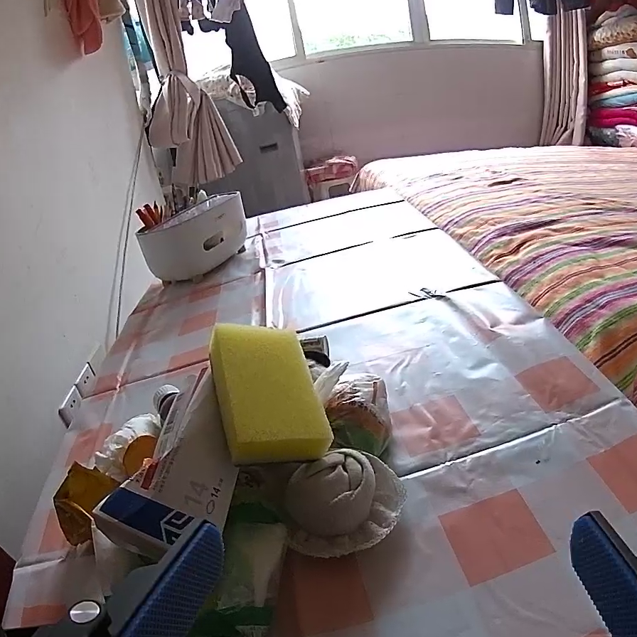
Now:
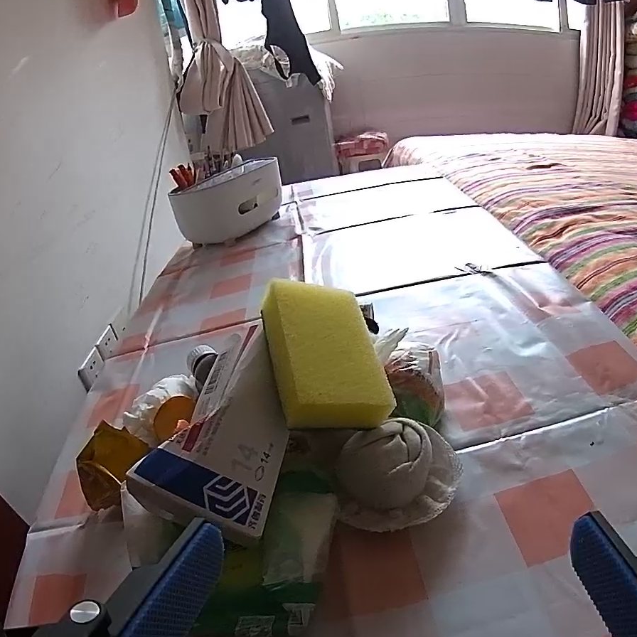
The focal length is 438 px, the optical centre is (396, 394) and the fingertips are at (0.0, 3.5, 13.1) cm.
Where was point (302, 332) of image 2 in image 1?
[243, 374]
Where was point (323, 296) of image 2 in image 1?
[263, 338]
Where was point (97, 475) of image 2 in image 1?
[73, 512]
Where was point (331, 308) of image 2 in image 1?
[272, 348]
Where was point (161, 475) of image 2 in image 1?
[123, 512]
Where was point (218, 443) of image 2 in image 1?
[172, 480]
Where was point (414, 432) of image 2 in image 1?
[355, 462]
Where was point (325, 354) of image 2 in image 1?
[265, 394]
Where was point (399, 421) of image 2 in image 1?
[342, 452]
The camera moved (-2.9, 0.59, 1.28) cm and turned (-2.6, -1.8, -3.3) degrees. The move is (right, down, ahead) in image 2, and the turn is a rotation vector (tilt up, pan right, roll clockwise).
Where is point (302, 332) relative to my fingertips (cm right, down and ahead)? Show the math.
In image 1: (243, 374)
Lens distortion: too large to triangulate
Estimated depth: about 23.3 cm
Right of the camera = (x - centre x) * depth / focal length = (302 - 396) * 23.3 / 438 = -5.0 cm
Down from the camera = (y - centre y) * depth / focal length = (332 - 394) * 23.3 / 438 = -3.3 cm
From the fingertips = (right, down, depth) - fingertips = (-5.0, -3.3, 23.3) - (0.0, 3.5, 13.1) = (-5.0, -6.8, 10.2) cm
If I closed now, would that point be between the fingertips? no
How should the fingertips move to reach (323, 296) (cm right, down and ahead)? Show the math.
In image 1: (263, 338)
Lens distortion: small
Corrected for the turn = (263, 338) rotated by (2.6, 1.8, 3.3) degrees = (281, 311)
Shift in x = 281 - 323 = -42 px
Pixels from centre = 281 - 396 = -115 px
Depth = (focal length * move right - pixels from centre * move ahead) / shift = (438 * (-2.9) - (-115) * 1.28) / (-42) = (-1270.2 - (-147.2)) / (-42) = -1123 / (-42) = 26.7 cm
Right of the camera: about -4.6 cm
Down from the camera: about -6.1 cm
From the fingertips = (right, down, depth) - fingertips = (-4.6, -6.1, 26.7) - (0.0, 3.5, 13.1) = (-4.6, -9.6, 13.6) cm
If I closed now, would that point be between the fingertips? no
